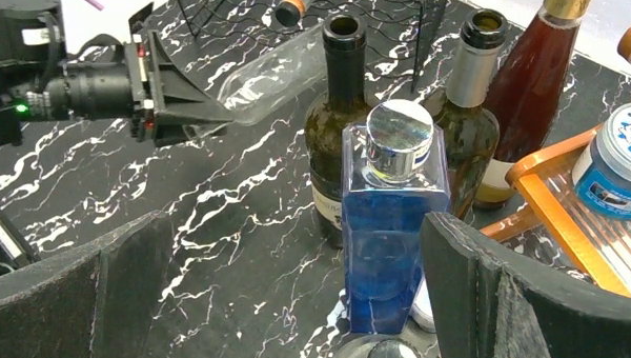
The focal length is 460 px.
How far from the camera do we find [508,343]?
86 millimetres

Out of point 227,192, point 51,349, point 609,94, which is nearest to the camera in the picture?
point 51,349

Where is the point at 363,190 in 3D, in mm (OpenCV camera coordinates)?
(26, 6, 246)

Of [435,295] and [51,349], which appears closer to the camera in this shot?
[51,349]

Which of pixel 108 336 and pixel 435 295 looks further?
pixel 435 295

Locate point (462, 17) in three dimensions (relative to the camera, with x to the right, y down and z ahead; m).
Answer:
(0.234, -0.258, 0.717)

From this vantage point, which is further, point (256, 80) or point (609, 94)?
point (609, 94)

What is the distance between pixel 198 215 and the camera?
1.845 ft

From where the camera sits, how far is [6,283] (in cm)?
8.6

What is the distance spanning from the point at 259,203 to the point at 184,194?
98 mm

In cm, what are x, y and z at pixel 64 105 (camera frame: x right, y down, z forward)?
(-23.4, -6.8, 42.4)

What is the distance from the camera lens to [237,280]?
0.516m

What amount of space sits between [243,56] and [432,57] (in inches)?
11.35

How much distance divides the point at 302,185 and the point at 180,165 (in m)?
0.167

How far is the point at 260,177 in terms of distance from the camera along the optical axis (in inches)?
23.05

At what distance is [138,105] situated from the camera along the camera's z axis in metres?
0.439

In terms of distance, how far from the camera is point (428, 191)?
0.243 meters

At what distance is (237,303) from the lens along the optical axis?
50.2cm

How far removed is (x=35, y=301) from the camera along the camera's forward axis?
0.078 metres

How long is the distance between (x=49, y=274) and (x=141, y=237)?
0.115 feet

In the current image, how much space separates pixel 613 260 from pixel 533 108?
0.141m

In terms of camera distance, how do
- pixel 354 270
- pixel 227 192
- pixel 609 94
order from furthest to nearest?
pixel 609 94 > pixel 227 192 > pixel 354 270

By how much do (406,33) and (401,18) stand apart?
3.4 centimetres
